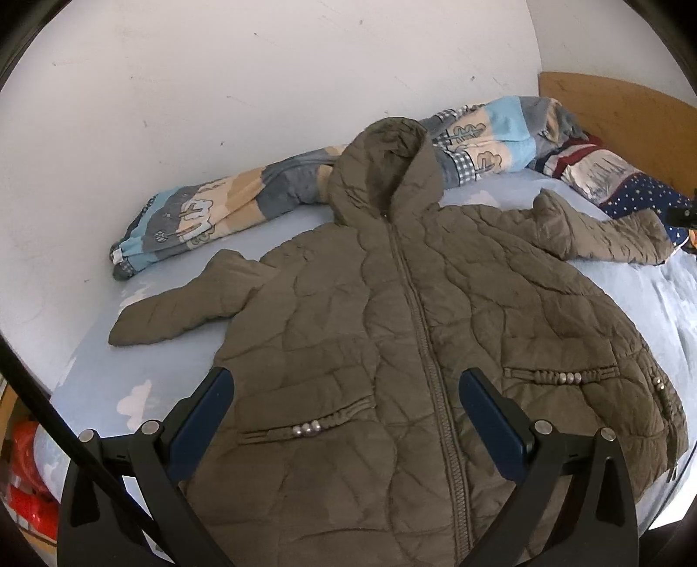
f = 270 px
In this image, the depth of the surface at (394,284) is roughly 33.8 cm.
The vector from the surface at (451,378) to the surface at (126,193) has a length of 126.3 cm.
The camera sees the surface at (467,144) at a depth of 58.8 cm.
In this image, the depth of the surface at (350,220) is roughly 47.2 cm.
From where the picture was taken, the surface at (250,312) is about 35.0 cm away.
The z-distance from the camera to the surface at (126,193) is 79.5 cm.
